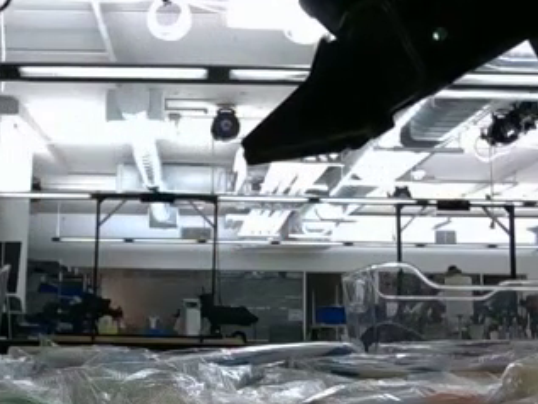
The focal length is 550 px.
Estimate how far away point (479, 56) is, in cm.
35.3
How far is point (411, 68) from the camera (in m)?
0.286
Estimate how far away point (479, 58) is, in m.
0.354
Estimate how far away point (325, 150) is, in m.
0.416
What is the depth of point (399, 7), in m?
0.346
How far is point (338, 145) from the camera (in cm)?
41.6
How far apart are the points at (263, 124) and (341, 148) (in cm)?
9.5
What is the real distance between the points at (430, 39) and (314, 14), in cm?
8.9
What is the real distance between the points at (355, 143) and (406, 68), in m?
0.150
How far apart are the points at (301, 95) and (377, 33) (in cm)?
6.5
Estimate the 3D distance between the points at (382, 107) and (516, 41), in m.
0.132
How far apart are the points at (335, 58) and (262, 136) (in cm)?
6.4
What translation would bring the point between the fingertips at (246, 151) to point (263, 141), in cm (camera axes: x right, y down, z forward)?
0.7, 0.2, -3.6
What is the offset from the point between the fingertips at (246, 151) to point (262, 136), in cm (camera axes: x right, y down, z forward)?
0.6, -0.2, -3.6
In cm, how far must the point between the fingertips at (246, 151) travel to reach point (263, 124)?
4.0
